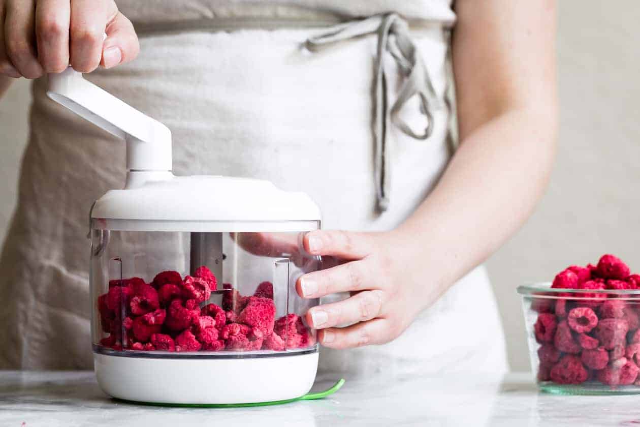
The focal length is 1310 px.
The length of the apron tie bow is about 6 inches.
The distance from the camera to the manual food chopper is 32 inches.
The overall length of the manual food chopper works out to 9 inches.
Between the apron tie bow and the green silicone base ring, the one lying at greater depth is the apron tie bow.
